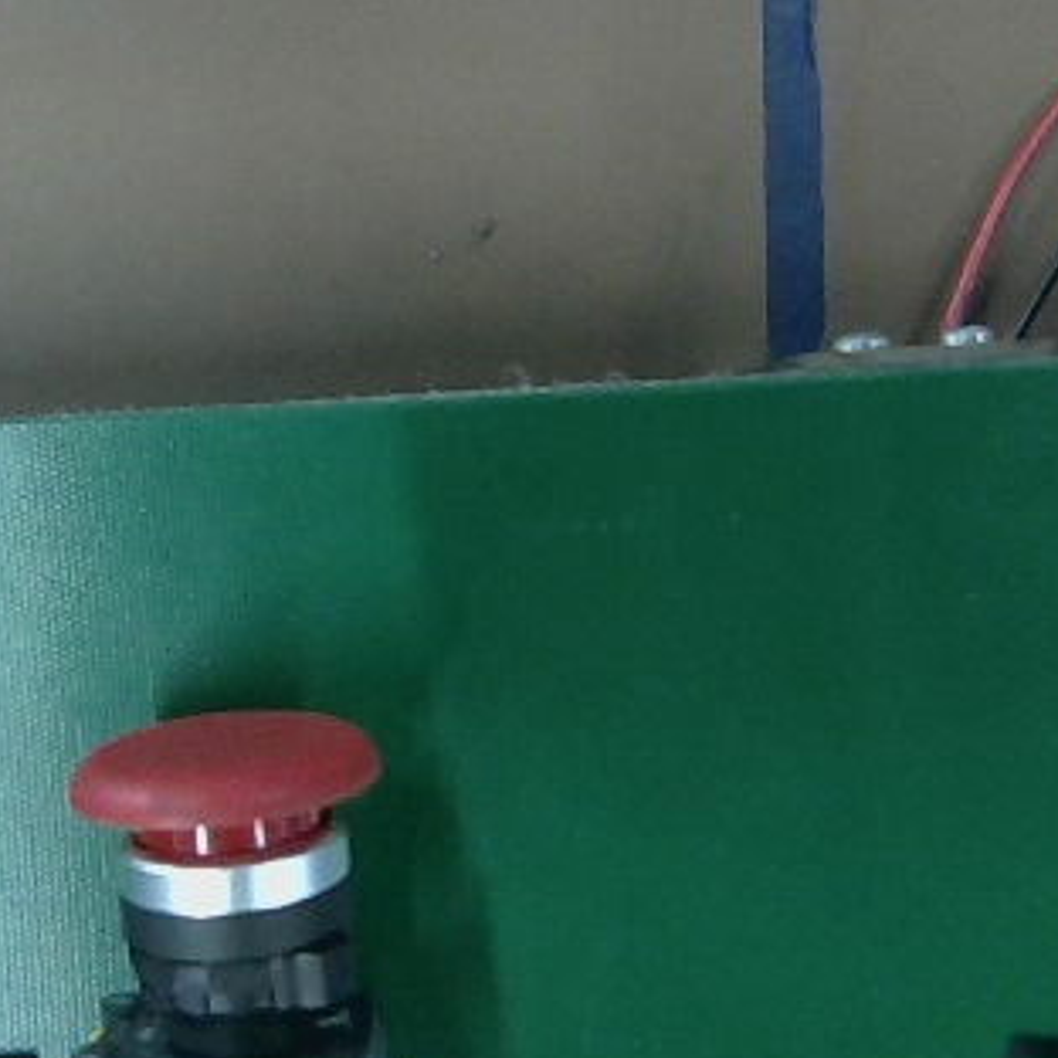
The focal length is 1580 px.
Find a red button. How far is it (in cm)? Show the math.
Position in the image: (222, 785)
Edges: (72, 785), (371, 785)
Size in the image = 371 - 72 = 299 px
Actual size: about 3.9 cm
Distance from the camera = focal length * actual size / size in the image = 1580 * 3.9 / 299 = 20.6 cm
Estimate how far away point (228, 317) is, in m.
0.285
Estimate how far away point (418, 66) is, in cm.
28.3
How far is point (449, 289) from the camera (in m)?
0.284
